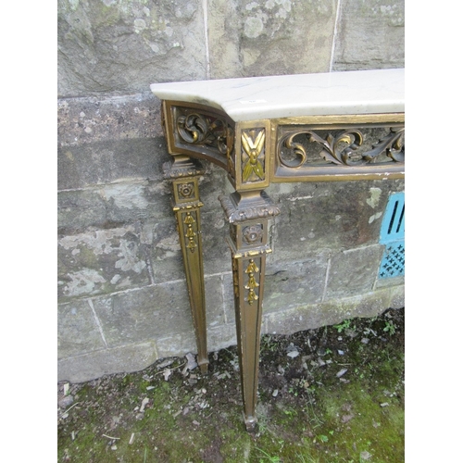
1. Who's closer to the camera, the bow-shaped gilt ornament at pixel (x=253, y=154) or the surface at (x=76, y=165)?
The bow-shaped gilt ornament at pixel (x=253, y=154).
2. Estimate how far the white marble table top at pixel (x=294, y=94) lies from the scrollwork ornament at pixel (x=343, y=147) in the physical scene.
Roughly 0.6 feet.
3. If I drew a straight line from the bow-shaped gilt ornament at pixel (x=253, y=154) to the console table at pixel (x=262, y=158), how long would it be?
Roughly 0.1 feet.
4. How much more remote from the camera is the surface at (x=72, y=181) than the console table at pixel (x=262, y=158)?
Roughly 1.6 feet.
